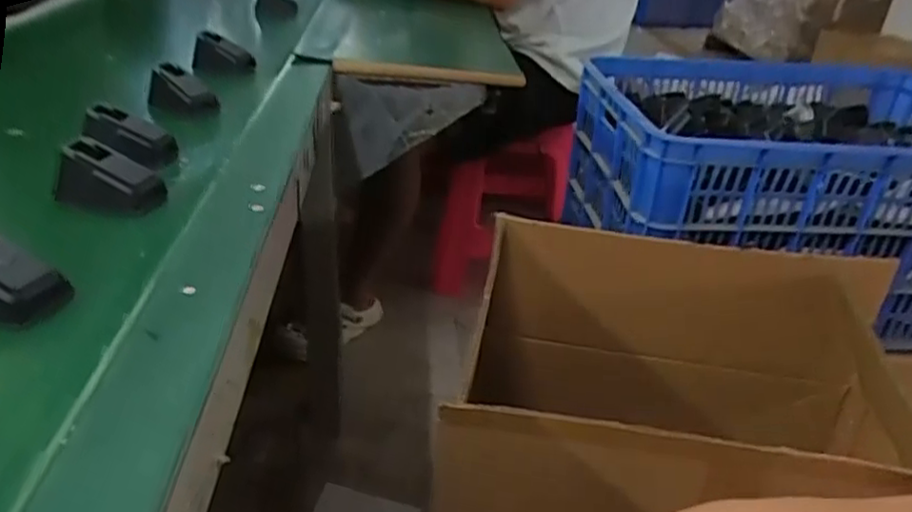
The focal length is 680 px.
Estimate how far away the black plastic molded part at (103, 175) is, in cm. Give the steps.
Opposite edges: (58, 166), (167, 190)
Physical span ≈ 8.0 cm
Span in pixels = √((167 − 58)² + (190 − 166)²) = 112 px
Distance = focal length × physical span / span in pixels = 680 × 8.0 / 112 = 48.6 cm
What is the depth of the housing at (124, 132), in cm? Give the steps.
Opposite edges: (85, 113), (177, 159)
Physical span ≈ 8.6 cm
Span in pixels = √((177 − 85)² + (159 − 113)²) = 103 px
Distance = focal length × physical span / span in pixels = 680 × 8.6 / 103 = 56.8 cm
